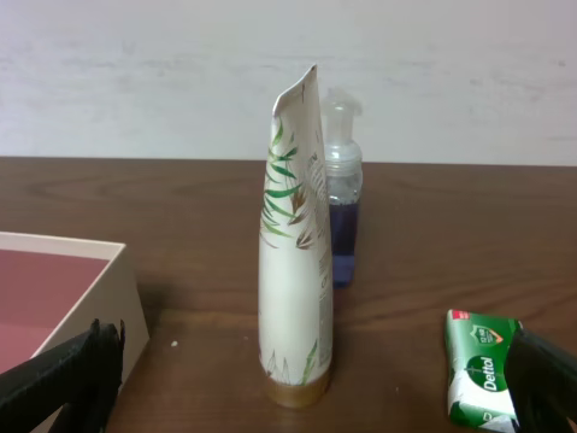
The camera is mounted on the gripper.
<question>If only the right half of the picture were kept, would the green Dettol soap be cropped out?
1: no 2: yes</question>
<answer>1: no</answer>
<question>Sharing only one half of the picture, right or left, which half would mostly leave out the green Dettol soap?
1: right 2: left</question>
<answer>2: left</answer>
<question>When handing tools across in bottom-to-top image order, which of the white leaf-printed tube or the green Dettol soap passes over first?
1: the white leaf-printed tube 2: the green Dettol soap</question>
<answer>2: the green Dettol soap</answer>
<question>A laser rangefinder at the camera fires one pulse that strikes both the white leaf-printed tube and the green Dettol soap. Does the reflection off the white leaf-printed tube come back earlier?
1: yes 2: no</question>
<answer>1: yes</answer>
